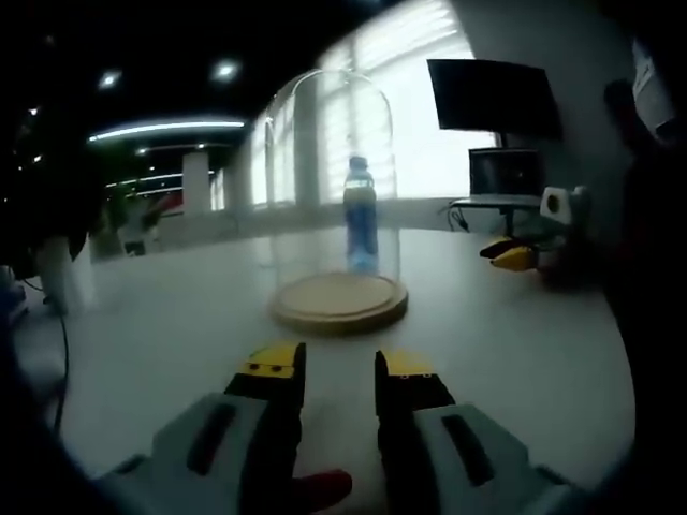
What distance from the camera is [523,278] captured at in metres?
0.308

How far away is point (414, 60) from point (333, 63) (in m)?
1.152

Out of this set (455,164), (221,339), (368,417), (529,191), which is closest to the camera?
(368,417)

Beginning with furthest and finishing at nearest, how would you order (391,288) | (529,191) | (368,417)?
(529,191) > (391,288) > (368,417)

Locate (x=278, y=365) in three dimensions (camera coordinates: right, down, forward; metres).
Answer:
(-0.031, 0.050, 0.088)

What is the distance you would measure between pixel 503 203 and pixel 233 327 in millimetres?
845

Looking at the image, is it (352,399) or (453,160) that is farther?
(453,160)

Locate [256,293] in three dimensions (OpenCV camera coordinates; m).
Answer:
(-0.156, 0.071, 0.353)

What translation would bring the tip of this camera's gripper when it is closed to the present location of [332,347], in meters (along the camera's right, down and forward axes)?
(-0.014, 0.039, 0.075)

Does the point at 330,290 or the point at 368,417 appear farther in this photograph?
the point at 330,290

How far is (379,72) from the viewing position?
1.534 metres

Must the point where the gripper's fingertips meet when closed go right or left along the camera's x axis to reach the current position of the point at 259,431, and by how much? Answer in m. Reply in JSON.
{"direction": "left", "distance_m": 0.025}

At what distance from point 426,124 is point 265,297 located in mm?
1545

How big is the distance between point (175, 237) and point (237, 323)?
0.962 m

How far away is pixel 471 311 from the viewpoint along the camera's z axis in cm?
24.1

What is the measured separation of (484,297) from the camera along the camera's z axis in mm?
270

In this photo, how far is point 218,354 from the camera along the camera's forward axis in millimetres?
179

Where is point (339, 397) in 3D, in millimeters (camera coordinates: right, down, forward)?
(-7, 102, 135)

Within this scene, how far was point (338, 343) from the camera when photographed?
20.3cm

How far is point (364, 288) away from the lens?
291mm

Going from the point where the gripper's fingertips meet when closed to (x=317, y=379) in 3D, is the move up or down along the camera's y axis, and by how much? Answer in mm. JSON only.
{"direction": "down", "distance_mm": 49}

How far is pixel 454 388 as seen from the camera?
5.06 inches

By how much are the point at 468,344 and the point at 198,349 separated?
0.269 meters

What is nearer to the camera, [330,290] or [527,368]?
[527,368]

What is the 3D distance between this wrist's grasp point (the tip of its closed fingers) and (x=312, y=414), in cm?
6.0

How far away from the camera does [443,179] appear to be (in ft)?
4.431

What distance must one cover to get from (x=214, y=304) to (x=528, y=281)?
513mm
